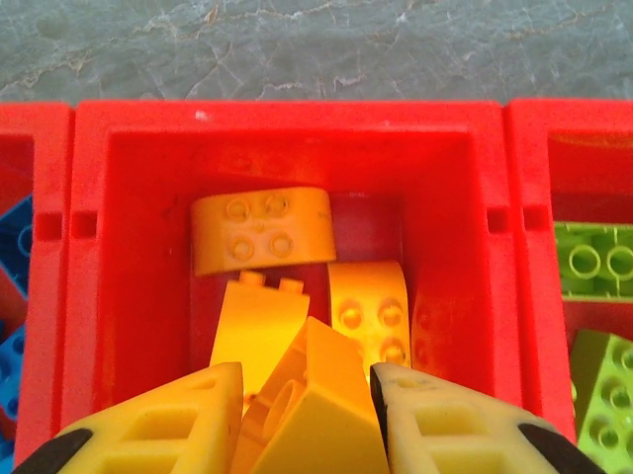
To keep a tool well away from the block at (273, 227), on which side of the lime green lego at (594, 251) should it wait, right or left in the image? right
To widen the gap between the lime green lego at (594, 251) and the block at (273, 227) by moving only the block at (273, 227), should it be shoved right or left in the image? left
